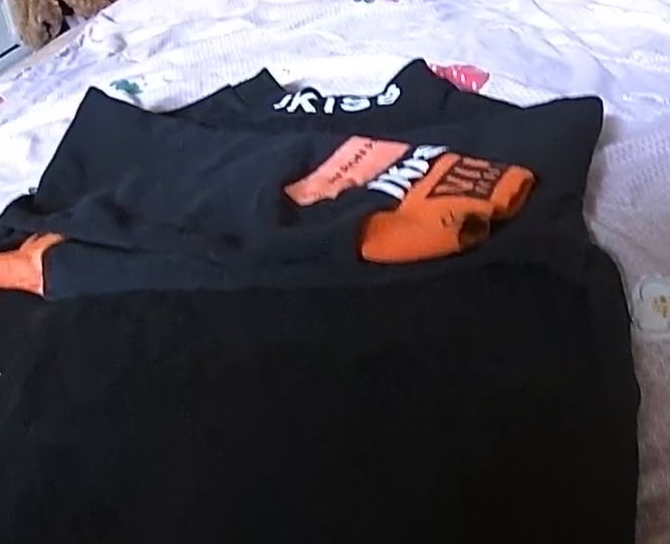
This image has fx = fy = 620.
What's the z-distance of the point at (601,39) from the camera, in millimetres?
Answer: roughly 518 millimetres
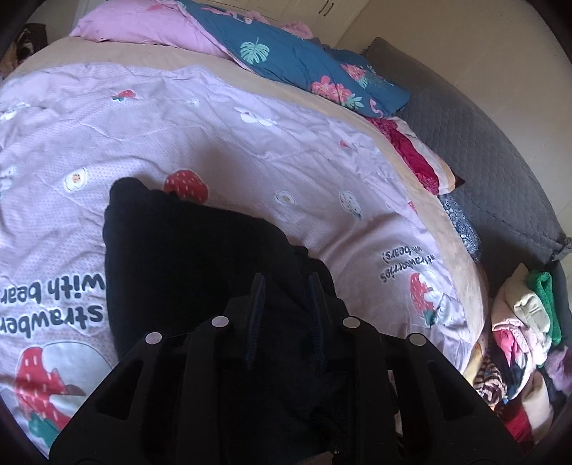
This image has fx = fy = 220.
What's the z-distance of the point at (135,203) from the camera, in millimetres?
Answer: roughly 172 millimetres
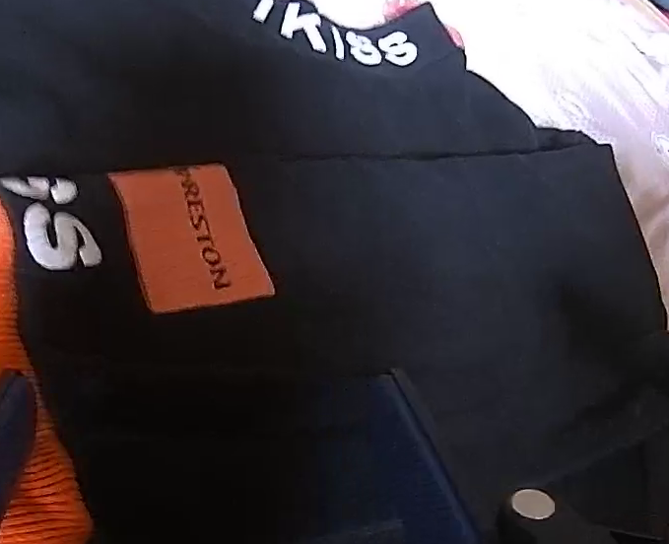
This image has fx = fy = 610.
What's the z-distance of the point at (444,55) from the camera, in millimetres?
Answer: roughly 306 millimetres
